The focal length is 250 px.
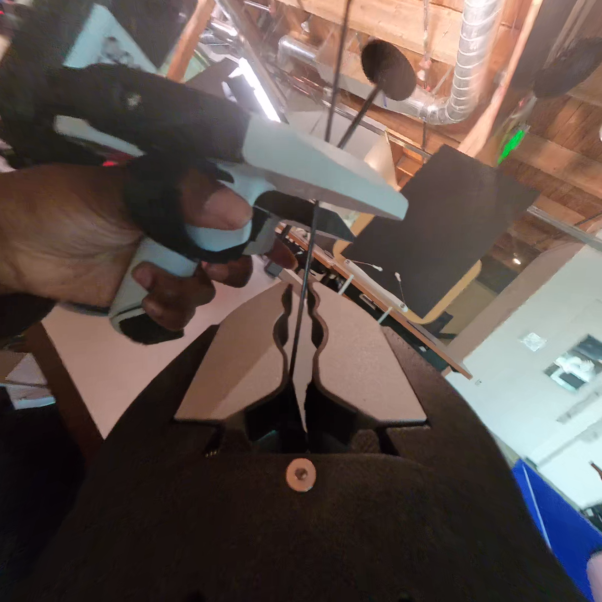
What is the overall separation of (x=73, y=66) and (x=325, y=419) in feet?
0.568

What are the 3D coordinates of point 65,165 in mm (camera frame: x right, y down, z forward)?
(-91, -53, 98)

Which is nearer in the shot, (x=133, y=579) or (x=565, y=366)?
(x=133, y=579)

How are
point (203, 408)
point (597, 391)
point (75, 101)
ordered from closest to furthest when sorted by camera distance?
point (203, 408) → point (75, 101) → point (597, 391)

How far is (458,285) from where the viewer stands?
635 mm

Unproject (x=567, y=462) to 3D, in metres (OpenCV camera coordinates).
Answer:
(3.832, 2.318, 3.630)

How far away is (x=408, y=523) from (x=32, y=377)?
3.911 ft

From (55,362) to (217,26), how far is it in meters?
6.235

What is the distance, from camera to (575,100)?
263.4cm

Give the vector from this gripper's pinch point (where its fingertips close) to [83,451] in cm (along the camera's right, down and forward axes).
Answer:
(-14.6, 10.9, 2.5)

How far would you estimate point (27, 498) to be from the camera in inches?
5.85

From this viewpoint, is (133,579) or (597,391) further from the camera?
(597,391)

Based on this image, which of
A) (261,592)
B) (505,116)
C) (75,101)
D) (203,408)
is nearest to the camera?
(261,592)

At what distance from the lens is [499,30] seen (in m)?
2.409

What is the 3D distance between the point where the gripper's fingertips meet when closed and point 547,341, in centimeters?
521.8

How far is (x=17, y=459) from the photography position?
6.33 inches

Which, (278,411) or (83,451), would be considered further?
(83,451)

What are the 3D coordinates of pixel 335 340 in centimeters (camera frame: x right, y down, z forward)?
(1.2, 1.4, 8.9)

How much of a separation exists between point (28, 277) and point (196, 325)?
229mm

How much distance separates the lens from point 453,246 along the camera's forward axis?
25.85 inches

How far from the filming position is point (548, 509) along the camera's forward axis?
0.354 metres

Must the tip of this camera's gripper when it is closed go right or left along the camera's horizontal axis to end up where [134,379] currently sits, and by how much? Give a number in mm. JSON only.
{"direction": "left", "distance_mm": 141}

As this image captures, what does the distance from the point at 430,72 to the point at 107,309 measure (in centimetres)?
454.8

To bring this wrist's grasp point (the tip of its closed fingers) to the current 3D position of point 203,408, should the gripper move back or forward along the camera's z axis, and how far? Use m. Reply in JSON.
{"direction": "back", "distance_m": 0.078}

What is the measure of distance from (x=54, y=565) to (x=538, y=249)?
675.3 centimetres

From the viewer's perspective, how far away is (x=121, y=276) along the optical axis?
12.4cm

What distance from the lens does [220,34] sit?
4.331 m
